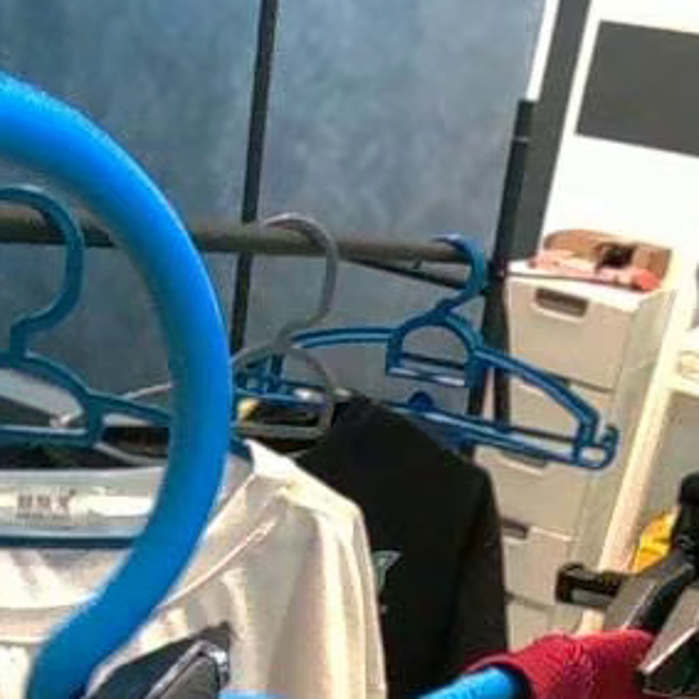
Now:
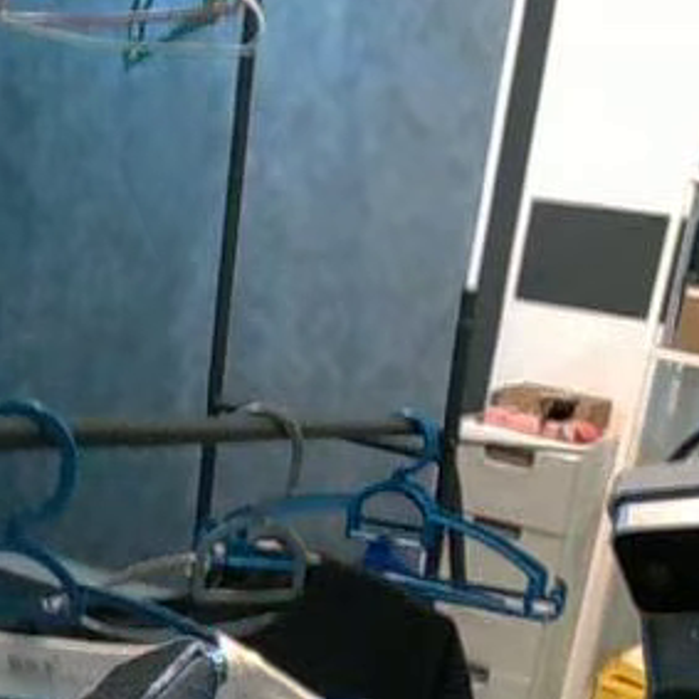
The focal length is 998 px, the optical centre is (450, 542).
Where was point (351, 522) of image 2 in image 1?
[391, 358]
